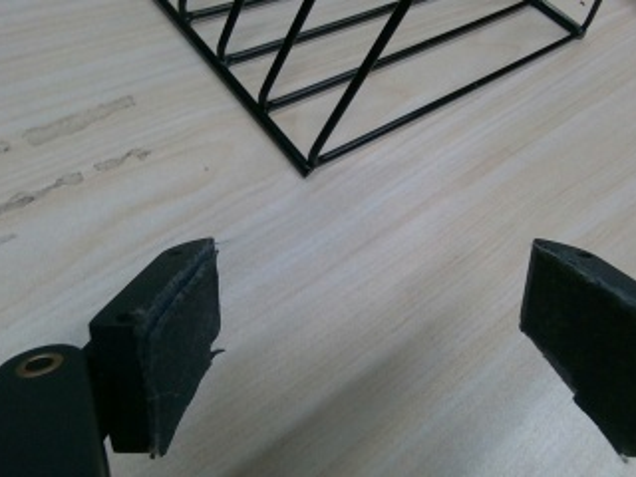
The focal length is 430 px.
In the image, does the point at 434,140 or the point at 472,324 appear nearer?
the point at 472,324

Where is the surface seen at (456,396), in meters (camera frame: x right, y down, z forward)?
(0.042, 0.048, 0.129)

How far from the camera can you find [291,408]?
0.401 feet

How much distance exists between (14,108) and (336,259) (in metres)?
0.130

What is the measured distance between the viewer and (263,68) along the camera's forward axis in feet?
0.617

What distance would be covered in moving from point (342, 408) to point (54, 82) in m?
0.160

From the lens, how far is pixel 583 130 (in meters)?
0.198

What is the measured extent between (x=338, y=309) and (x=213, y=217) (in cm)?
5.3

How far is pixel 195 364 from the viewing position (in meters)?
0.081

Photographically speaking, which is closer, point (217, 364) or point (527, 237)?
point (217, 364)

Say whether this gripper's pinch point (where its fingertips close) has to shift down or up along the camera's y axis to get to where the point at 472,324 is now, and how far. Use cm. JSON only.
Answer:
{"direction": "down", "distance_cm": 2.1}

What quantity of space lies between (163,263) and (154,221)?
70 millimetres

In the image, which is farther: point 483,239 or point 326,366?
point 483,239

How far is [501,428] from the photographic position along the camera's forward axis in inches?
4.97

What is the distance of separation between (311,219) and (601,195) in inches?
4.97

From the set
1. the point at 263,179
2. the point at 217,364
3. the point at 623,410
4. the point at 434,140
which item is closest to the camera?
the point at 623,410

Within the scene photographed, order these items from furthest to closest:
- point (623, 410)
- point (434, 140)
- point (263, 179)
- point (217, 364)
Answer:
point (434, 140) → point (263, 179) → point (217, 364) → point (623, 410)

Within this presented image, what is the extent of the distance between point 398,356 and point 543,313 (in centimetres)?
5.5

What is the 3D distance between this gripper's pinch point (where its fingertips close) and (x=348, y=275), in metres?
0.032

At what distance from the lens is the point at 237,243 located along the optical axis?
14.5 cm

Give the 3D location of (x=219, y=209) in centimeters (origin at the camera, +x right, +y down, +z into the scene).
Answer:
(-3.4, -1.0, 15.1)

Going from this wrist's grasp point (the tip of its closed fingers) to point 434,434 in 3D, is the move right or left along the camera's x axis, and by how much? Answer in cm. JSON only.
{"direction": "right", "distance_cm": 2.0}

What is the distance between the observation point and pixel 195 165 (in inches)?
6.24

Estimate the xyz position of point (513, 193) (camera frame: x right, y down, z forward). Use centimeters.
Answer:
(8.0, -1.8, 17.2)

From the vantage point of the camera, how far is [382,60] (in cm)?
20.0

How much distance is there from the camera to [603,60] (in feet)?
0.751

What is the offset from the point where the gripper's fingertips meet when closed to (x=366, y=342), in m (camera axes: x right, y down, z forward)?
(0.001, 0.025, 0.021)
